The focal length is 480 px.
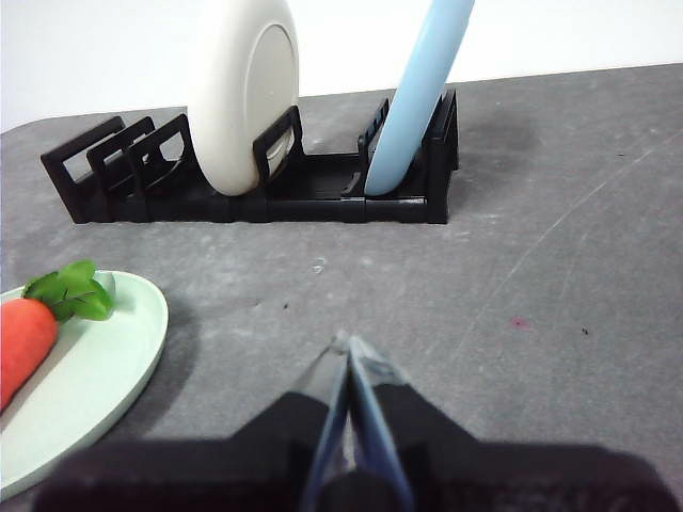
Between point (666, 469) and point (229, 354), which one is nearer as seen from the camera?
point (666, 469)

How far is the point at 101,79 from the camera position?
2.823 ft

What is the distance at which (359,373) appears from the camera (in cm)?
10.6

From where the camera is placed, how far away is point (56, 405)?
296 mm

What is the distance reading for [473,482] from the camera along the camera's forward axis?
53 millimetres

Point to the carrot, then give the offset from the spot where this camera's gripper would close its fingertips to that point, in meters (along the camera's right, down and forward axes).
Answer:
[25,336], offset (-0.210, 0.027, 0.178)

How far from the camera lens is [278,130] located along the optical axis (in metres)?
0.455

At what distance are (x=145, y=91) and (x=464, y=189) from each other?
0.663 m

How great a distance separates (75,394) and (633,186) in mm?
444

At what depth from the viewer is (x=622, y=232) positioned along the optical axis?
1.161ft

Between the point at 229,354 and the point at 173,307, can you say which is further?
the point at 173,307

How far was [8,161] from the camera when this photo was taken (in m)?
0.749

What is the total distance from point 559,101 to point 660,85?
0.389 ft

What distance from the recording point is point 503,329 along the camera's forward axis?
11.58 inches

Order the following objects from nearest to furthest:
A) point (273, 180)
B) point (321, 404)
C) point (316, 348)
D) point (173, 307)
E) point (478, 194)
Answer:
point (321, 404), point (316, 348), point (173, 307), point (478, 194), point (273, 180)

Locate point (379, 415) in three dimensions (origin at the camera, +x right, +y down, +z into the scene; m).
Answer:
(0.005, 0.029, 0.087)

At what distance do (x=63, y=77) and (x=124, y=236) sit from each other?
0.581m

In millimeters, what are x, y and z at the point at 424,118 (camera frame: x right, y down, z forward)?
(52, -95, 336)
